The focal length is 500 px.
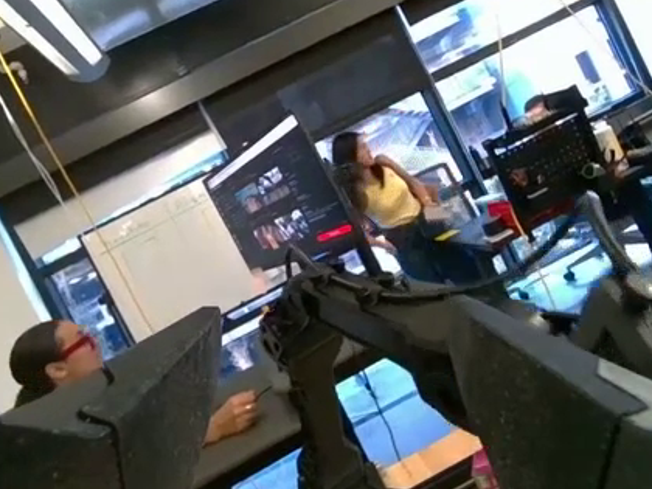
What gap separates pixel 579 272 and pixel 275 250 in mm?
2821

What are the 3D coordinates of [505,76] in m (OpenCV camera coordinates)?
(1.305, -1.232, 3.773)

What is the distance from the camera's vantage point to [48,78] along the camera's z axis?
3233mm

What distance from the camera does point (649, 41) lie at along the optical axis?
12.910 ft

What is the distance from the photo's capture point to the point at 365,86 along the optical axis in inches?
142.67

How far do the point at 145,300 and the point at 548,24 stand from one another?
350.9 cm

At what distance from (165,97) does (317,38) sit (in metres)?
1.151

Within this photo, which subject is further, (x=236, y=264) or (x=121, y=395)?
(x=236, y=264)

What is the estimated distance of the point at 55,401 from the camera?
2.39 inches

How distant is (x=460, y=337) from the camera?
0.334 ft

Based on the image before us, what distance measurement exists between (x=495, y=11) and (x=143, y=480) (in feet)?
14.076

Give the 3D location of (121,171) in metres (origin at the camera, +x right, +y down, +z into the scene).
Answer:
(-1.413, -0.504, 3.363)

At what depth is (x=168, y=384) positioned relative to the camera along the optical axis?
0.238 ft

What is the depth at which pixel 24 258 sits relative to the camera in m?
3.251

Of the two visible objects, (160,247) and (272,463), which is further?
(160,247)

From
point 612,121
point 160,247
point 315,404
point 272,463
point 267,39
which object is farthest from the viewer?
point 267,39

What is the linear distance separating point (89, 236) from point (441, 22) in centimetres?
288.8

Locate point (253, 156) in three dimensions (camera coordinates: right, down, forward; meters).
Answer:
(-0.186, -0.226, 1.271)

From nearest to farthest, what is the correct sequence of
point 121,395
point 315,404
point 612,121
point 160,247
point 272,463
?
1. point 121,395
2. point 315,404
3. point 272,463
4. point 612,121
5. point 160,247

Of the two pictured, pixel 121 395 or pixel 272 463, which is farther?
pixel 272 463

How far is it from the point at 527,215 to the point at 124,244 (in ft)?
7.578

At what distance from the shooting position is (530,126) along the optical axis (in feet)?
7.347

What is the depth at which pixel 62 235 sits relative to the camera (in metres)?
3.303
